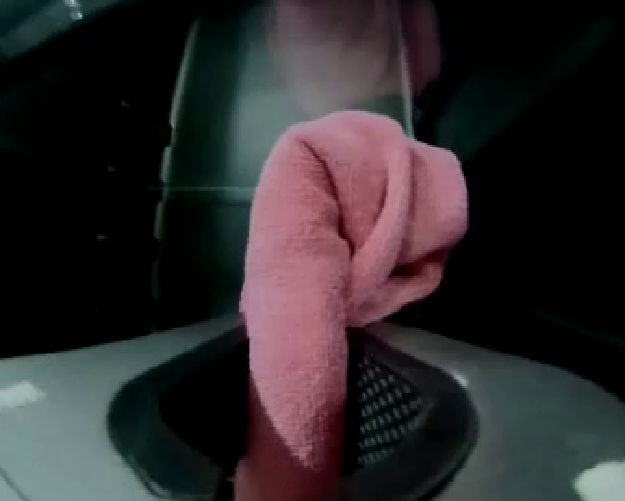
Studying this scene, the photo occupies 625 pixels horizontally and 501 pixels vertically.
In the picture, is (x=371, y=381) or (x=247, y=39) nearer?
(x=371, y=381)

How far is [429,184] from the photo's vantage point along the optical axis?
0.311ft

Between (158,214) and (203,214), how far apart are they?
61 millimetres

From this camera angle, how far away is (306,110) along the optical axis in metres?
0.272

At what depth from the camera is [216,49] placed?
0.953ft

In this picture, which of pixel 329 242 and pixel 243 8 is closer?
pixel 329 242

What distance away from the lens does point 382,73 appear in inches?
9.94

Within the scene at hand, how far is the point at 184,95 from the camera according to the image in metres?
0.299

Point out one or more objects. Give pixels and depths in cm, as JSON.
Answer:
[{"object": "pink cloth", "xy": [344, 253], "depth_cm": 8.4}]

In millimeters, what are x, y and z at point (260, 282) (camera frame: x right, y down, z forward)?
(-15, 10, 82)

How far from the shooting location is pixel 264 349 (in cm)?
8.1

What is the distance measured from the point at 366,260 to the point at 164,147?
12.45 inches

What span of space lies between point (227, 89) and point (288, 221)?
29.4cm

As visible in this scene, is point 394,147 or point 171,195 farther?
point 171,195

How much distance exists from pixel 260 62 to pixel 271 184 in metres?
0.290

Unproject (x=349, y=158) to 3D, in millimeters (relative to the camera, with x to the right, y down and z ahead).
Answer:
(12, -28, 82)

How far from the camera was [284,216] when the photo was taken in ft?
0.261

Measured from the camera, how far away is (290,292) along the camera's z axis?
7.9cm
